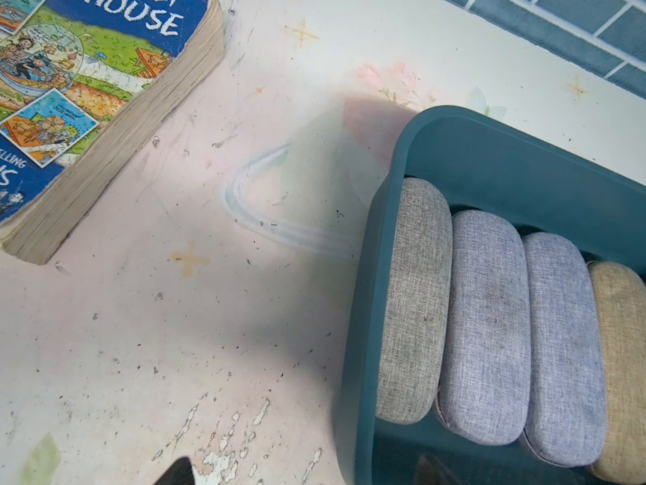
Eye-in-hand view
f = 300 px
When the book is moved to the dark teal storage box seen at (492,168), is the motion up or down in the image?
down
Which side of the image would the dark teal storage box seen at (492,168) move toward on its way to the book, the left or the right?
left
